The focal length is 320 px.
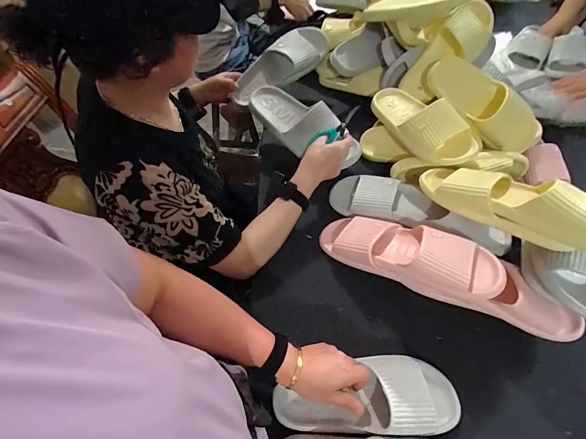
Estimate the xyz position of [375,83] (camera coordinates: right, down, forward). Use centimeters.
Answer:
(22.7, -37.4, 87.1)

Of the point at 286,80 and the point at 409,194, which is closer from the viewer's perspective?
the point at 409,194

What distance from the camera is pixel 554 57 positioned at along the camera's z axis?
880mm

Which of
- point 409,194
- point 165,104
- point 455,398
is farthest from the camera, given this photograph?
point 409,194

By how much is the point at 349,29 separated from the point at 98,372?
36.51 inches

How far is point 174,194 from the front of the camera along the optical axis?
0.49 metres

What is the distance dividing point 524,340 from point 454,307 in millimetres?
112

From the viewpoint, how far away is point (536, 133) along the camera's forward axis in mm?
667

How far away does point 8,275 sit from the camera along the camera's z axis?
0.18m

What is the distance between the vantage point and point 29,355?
169 millimetres

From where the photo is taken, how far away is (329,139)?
2.159 ft

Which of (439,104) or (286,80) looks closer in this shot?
(439,104)

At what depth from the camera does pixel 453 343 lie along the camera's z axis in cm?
54.3

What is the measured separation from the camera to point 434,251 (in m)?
0.48

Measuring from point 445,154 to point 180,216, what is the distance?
0.50 m

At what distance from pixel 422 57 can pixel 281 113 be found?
34.3 centimetres

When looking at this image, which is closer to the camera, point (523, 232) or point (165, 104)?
point (523, 232)

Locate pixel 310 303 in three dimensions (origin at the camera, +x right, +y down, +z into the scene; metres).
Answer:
(0.032, 0.154, 0.581)

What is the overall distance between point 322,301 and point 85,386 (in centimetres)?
44.0

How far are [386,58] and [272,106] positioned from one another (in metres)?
0.34

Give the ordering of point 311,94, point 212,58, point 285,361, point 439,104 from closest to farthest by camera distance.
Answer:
point 285,361, point 439,104, point 311,94, point 212,58

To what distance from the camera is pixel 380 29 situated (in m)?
0.80

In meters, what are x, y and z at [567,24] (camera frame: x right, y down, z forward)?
(0.783, -0.557, 0.904)
